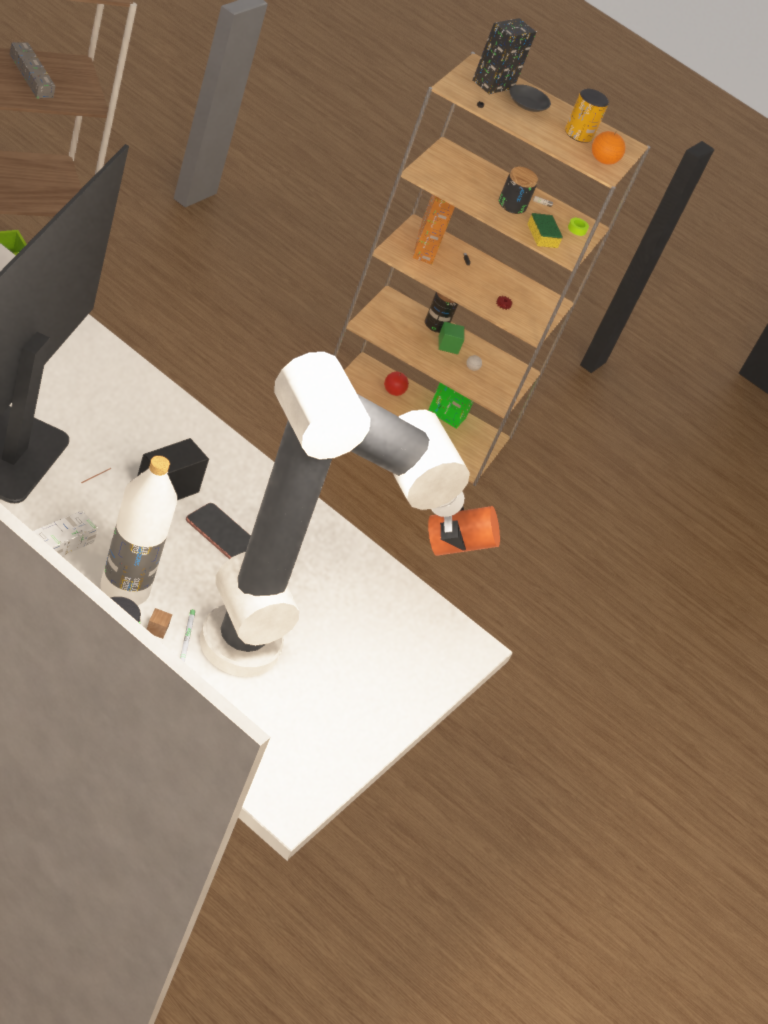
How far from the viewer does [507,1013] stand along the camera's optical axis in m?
3.443

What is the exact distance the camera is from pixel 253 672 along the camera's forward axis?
9.206ft

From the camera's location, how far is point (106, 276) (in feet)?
15.584

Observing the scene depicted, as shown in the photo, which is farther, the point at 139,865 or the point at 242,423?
the point at 242,423

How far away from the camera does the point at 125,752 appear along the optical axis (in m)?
2.215

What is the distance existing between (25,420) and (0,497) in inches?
5.68

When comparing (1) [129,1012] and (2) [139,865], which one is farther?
(1) [129,1012]

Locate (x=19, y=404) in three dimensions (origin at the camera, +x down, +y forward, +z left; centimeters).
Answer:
(-18.9, 288.9, 64.1)

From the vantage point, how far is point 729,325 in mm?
5539

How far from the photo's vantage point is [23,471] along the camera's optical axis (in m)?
2.983

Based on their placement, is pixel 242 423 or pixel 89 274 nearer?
pixel 89 274

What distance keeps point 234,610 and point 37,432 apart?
1.991 feet

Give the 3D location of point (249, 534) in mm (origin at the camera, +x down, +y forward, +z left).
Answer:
(42, 3042, 249)

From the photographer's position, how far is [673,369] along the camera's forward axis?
17.265 ft

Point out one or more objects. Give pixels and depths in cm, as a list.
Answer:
- bottle (140, 534): 272.1 cm
- phone (219, 530): 302.6 cm

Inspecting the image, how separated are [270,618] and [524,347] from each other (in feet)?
8.387

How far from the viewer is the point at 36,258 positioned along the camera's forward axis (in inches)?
105.05

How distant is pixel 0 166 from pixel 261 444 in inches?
40.33
